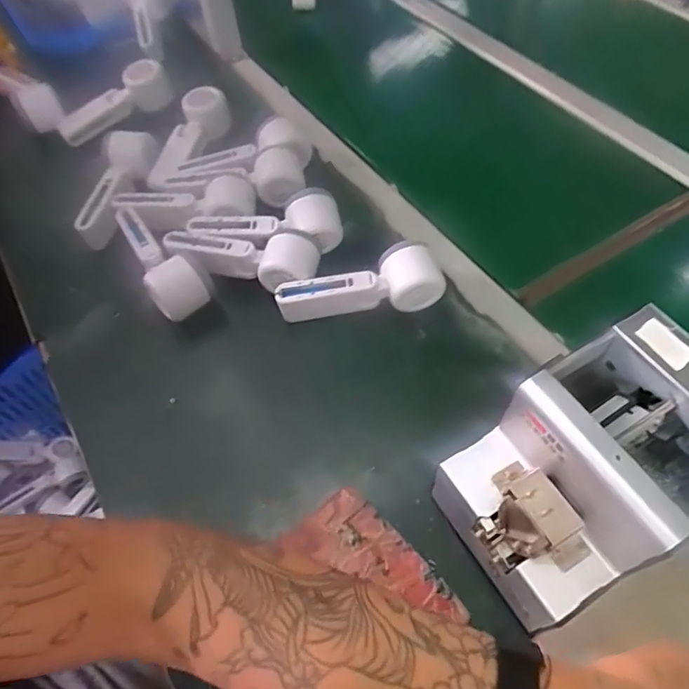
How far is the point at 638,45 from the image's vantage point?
1.32 meters

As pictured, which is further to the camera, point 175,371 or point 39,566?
point 175,371

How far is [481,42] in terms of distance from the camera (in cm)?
100.6

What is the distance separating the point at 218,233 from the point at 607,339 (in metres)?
0.40

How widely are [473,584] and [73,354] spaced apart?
1.474 ft

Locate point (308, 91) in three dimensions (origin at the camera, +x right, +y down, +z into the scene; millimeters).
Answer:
(-80, -558, 1164)

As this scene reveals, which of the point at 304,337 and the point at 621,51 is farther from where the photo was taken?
the point at 621,51

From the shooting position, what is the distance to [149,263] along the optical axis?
1.834ft

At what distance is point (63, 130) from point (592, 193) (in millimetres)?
911

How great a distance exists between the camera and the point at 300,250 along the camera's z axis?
559 millimetres

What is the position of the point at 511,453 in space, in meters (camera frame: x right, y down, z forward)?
(0.122, 0.080, 0.386)

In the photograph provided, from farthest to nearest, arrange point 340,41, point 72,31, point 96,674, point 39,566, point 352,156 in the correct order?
point 340,41
point 72,31
point 352,156
point 96,674
point 39,566

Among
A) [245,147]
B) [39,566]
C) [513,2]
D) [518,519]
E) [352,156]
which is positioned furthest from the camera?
[513,2]

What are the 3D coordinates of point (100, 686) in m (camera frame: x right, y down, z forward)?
(-0.226, 0.318, 0.490)

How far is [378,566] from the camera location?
38.7cm

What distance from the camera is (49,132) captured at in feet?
2.46

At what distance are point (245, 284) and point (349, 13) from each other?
66.9 centimetres

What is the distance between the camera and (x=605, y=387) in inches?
15.83

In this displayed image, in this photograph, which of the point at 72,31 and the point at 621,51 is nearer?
the point at 72,31

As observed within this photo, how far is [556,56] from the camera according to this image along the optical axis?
4.574 ft

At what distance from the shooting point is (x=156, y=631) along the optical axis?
0.932 feet

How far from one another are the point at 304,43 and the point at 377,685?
3.452 feet

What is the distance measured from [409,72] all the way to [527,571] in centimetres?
116.6
